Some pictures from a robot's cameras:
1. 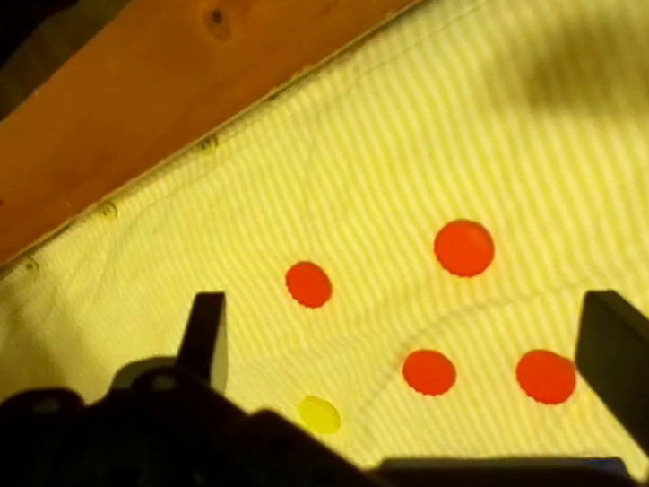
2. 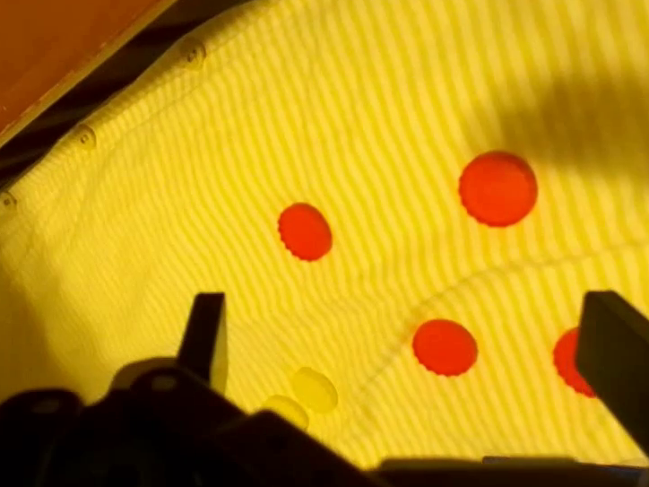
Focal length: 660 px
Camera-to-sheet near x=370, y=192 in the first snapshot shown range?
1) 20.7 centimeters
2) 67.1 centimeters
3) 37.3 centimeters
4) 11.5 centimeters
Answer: 3) 37.3 centimeters
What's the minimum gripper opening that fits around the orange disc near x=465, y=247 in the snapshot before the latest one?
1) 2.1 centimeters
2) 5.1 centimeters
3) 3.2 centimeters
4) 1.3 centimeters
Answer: 3) 3.2 centimeters
